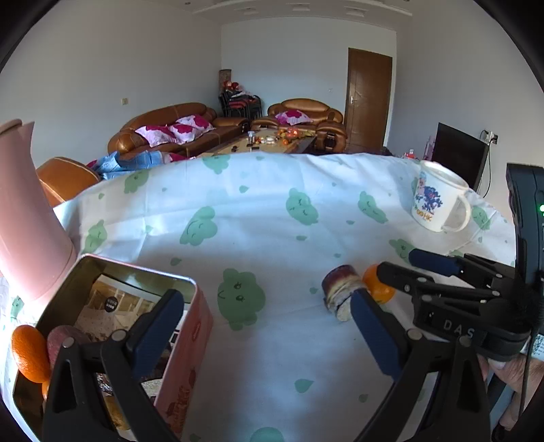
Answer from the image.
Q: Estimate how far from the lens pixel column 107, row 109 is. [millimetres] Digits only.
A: 1594
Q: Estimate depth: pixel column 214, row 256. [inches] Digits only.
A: 9.0
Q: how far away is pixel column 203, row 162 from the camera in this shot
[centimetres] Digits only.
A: 29.8
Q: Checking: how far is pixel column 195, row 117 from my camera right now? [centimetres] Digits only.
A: 251.4
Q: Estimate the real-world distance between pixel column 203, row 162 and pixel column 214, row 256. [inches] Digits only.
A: 6.2
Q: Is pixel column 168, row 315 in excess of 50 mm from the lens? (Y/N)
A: Y
